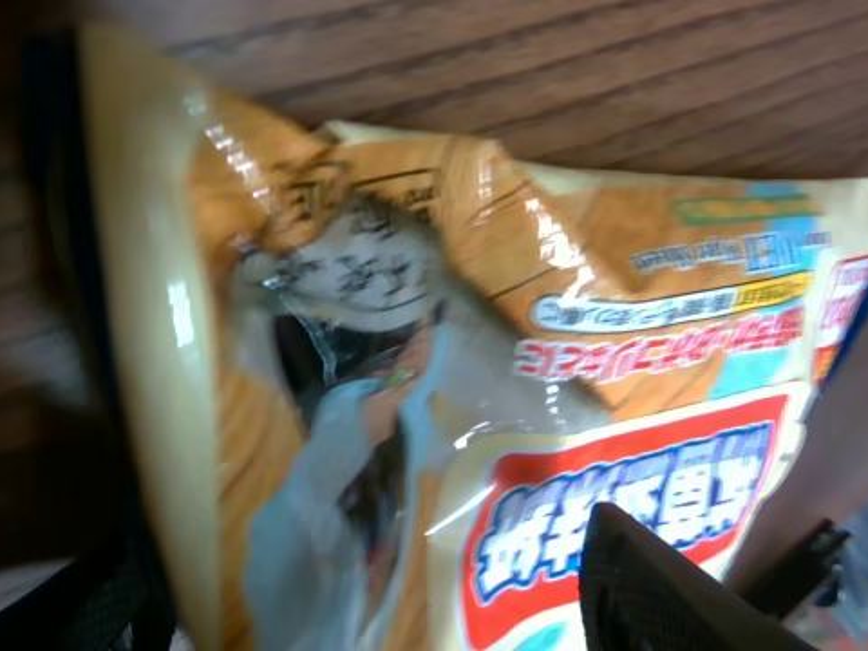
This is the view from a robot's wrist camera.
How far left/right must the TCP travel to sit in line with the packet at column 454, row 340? It comes to 0.013 m to the right.
